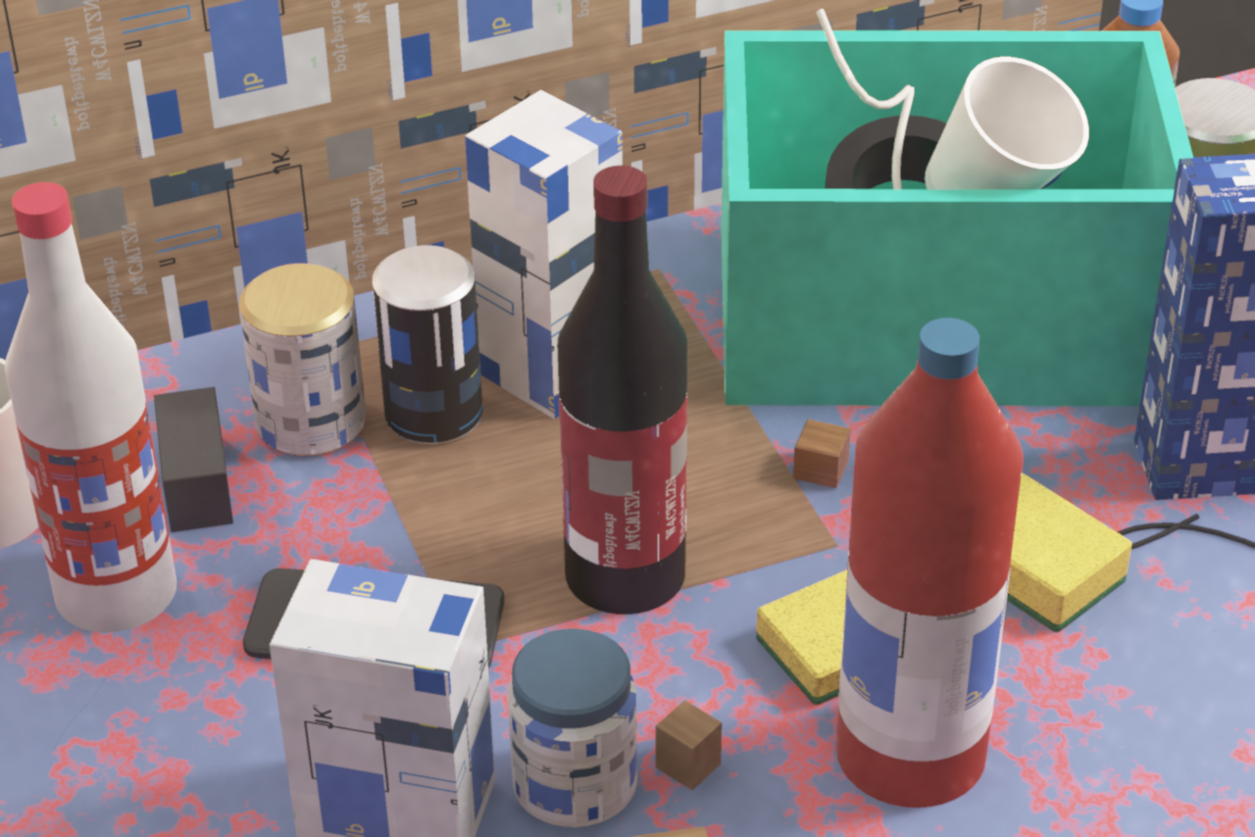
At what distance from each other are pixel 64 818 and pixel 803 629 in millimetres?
445

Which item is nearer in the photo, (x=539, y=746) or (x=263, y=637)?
(x=539, y=746)

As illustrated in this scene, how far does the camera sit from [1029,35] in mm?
1772

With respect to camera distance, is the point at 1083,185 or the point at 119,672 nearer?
the point at 119,672

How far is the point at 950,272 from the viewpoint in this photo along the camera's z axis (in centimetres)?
166.4

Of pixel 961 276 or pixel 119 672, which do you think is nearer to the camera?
pixel 119 672

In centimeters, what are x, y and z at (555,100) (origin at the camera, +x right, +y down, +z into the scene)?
(-4.7, -20.6, 166.5)

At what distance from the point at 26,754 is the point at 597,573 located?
355mm

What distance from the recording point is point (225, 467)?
65.75 inches

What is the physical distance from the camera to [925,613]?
136.8cm

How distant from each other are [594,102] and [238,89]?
0.326 meters

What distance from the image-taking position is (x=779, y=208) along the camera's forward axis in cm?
163.2

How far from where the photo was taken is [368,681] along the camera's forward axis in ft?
4.444

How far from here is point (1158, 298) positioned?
64.00 inches

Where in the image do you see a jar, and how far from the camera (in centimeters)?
(573,727), 140.4 centimeters

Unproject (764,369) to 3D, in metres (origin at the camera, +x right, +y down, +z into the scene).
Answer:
(0.091, -0.033, 1.719)

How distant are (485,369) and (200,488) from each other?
22.9 centimetres

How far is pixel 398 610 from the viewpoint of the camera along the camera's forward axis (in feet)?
4.501
